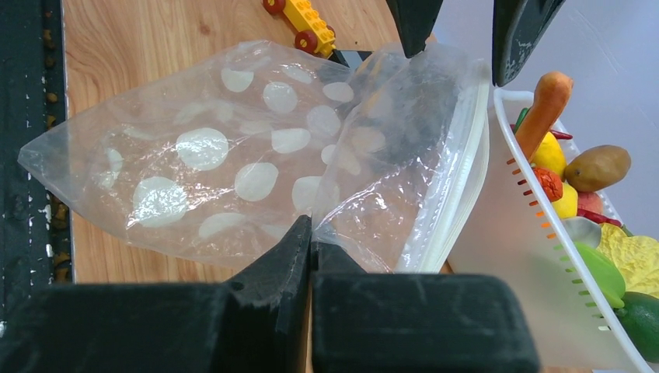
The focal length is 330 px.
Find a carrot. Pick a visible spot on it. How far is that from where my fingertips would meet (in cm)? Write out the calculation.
Where the fingertips would meet: at (312, 225), depth ≈ 14.9 cm
Carrot: at (552, 93), depth ≈ 29.7 cm
Forward = object depth − fingertip depth = 29.7 − 14.9 = 14.8 cm
Right of the fingertips ≈ 21.0 cm
Down from the fingertips ≈ -10.0 cm
Total distance = √(forward² + right² + down²) = √(14.8² + 21.0² + (-10.0)²) = 27.6 cm
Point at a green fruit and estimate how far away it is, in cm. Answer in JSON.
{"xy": [604, 272], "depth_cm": 32.8}
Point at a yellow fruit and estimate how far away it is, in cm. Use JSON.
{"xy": [550, 157], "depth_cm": 46.5}
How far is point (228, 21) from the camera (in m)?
0.365
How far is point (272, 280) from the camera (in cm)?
8.0
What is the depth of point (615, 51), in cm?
56.5
